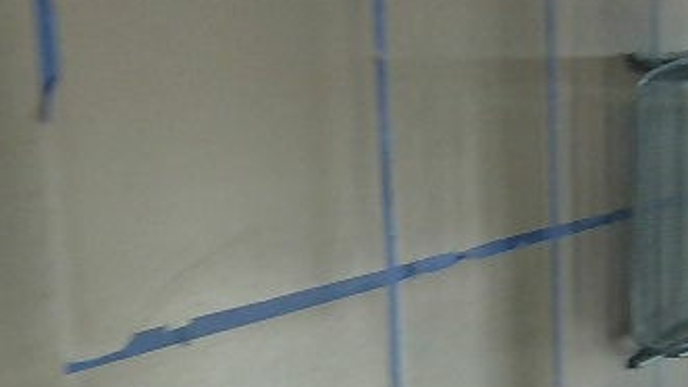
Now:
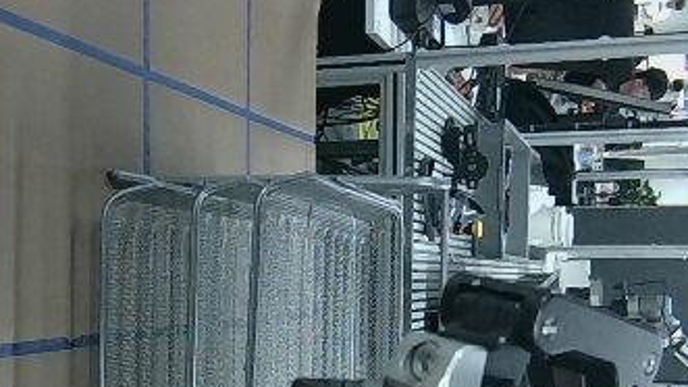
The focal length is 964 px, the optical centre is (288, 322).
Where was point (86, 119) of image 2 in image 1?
[614, 8]
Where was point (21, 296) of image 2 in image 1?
[577, 180]
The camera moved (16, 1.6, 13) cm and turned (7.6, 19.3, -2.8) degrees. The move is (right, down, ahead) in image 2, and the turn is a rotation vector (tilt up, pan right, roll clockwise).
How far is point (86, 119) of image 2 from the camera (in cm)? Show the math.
In image 1: (614, 8)
Lens distortion: small
With the camera's turn undone = (614, 8) rotated by (-7.6, -19.3, 2.8) degrees = (283, 165)
Shift in x = 283 - 86 = 197 px
Pixels from centre = 283 - 288 = -5 px
Depth = (focal length * move right - pixels from centre * move ahead) / shift = (964 * 16 - (-5) * 13) / 197 = (15424 - (-65)) / 197 = 15489 / 197 = 78.6 cm
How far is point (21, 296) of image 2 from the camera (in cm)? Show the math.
In image 1: (577, 180)
Lens distortion: small
With the camera's turn undone = (577, 180) rotated by (-7.6, -19.3, 2.8) degrees = (246, 319)
Shift in x = 246 - 21 = 225 px
Pixels from centre = 246 - 288 = -42 px
Depth = (focal length * move right - pixels from centre * move ahead) / shift = (964 * 16 - (-42) * 13) / 225 = (15424 - (-546)) / 225 = 15970 / 225 = 71.0 cm
